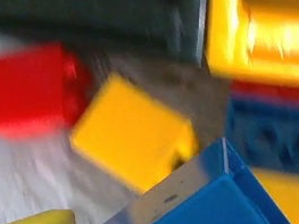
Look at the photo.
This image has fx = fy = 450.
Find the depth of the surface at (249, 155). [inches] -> 7.0 in
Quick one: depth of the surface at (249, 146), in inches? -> 7.0 in
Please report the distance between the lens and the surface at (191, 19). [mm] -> 164 mm
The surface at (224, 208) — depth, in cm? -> 7.2 cm
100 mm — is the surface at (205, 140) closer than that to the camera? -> No
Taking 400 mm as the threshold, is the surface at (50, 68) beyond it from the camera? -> No
